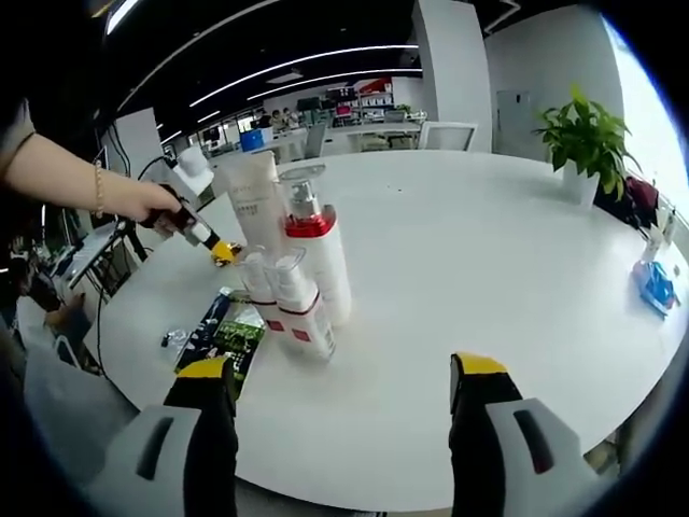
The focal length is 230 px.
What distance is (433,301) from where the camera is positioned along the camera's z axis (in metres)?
0.247

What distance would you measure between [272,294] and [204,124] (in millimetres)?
6325

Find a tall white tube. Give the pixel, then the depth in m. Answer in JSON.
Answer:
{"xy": [254, 199], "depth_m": 0.179}

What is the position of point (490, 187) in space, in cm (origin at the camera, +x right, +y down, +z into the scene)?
(40.4, -19.1, 50.4)

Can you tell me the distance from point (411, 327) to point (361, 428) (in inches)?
4.56

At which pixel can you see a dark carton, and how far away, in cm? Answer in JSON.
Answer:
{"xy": [223, 332], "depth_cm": 24.7}

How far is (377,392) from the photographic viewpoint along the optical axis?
172mm

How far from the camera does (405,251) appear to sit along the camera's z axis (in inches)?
13.07

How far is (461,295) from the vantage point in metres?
0.244

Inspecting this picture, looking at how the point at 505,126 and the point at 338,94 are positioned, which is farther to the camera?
the point at 338,94

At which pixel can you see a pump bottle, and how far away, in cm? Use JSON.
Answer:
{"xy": [315, 253], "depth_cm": 17.9}

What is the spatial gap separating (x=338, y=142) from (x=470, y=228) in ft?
6.857

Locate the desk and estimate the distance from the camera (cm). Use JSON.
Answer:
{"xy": [506, 280], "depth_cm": 24.5}

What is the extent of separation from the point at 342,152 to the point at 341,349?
2.280 meters

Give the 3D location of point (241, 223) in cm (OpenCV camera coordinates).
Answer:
(-9.4, -3.2, 19.5)

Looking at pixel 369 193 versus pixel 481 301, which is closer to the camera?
pixel 481 301

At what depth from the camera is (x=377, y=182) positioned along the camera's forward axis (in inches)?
23.95

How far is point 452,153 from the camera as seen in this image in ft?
2.842

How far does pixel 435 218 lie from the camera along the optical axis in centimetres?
40.2

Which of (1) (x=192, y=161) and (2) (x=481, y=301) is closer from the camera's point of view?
(2) (x=481, y=301)

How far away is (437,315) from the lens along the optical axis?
230mm
